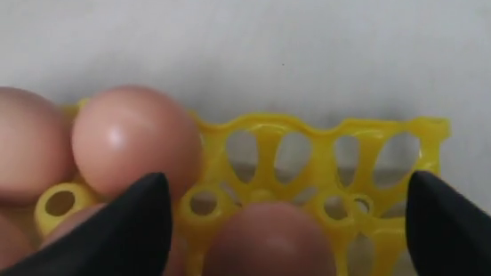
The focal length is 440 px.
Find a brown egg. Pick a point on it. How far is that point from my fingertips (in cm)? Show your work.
Where the fingertips would meet: pixel (289, 205), depth ≈ 12.0 cm
Brown egg: pixel (269, 268), depth ≈ 12.4 cm
Forward = object depth - fingertip depth = 12.4 - 12.0 = 0.4 cm
Right of the fingertips ≈ -0.5 cm
Down from the fingertips ≈ 1.9 cm
Straight-line distance = √(forward² + right² + down²) = √(0.4² + (-0.5)² + 1.9²) = 2.0 cm
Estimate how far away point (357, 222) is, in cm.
16.4
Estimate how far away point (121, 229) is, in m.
0.089
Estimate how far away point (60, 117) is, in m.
0.164
